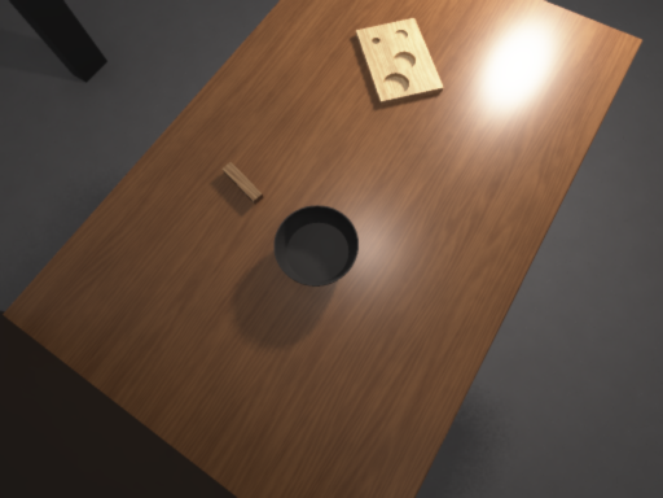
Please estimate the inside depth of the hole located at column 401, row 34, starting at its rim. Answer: Approx. 0.4 centimetres.
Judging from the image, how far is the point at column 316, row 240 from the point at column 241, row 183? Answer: Approx. 13.5 centimetres.
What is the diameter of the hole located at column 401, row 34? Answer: Approx. 2.1 centimetres.
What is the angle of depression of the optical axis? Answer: Approx. 71°.
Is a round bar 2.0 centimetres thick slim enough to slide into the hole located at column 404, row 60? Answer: Yes.
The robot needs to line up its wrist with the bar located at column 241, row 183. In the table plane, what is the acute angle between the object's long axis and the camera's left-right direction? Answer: Approx. 47°.
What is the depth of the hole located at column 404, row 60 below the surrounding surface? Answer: Approx. 0.7 centimetres.
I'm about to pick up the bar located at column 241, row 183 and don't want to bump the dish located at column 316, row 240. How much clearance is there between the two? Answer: Approx. 6.4 centimetres.
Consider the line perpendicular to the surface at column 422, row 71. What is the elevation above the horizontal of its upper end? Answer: Approx. 90°.
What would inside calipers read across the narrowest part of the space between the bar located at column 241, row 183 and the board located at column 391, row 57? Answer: Approx. 22.8 centimetres.
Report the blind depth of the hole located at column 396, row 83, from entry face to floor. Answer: Approx. 0.8 centimetres.
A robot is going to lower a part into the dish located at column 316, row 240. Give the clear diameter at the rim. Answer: Approx. 10.3 centimetres.
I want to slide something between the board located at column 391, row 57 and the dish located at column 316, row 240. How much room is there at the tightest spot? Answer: Approx. 20.1 centimetres.
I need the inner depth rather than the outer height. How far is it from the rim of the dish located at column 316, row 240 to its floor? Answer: Approx. 2.9 centimetres.
